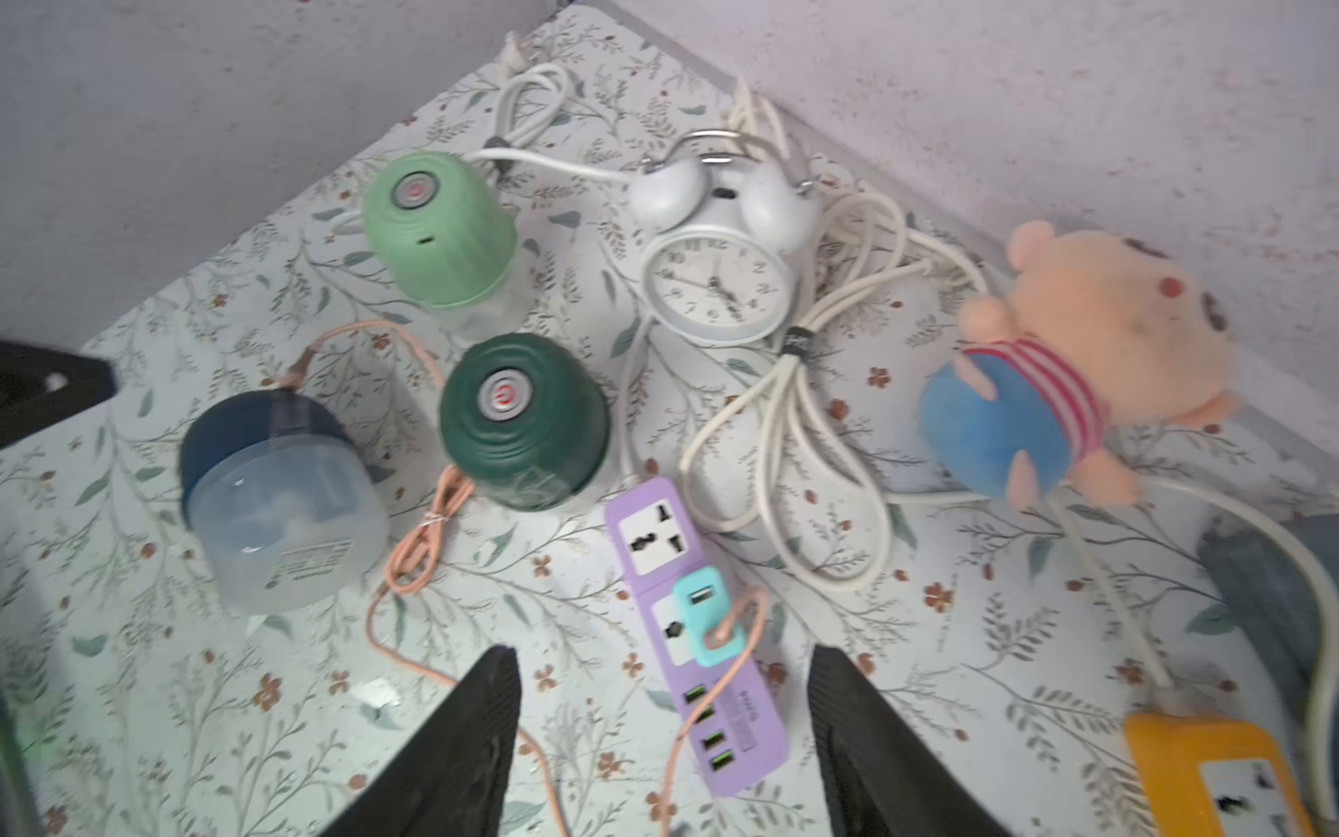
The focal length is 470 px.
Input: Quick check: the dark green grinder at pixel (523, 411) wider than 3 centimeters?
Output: yes
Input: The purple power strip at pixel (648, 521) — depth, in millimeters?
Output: 290 millimeters
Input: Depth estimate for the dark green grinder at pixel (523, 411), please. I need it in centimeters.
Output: 23.3 centimeters
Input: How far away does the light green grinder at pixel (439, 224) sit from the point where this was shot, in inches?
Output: 11.2 inches
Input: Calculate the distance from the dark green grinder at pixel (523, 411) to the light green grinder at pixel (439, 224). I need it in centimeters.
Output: 13.5 centimeters
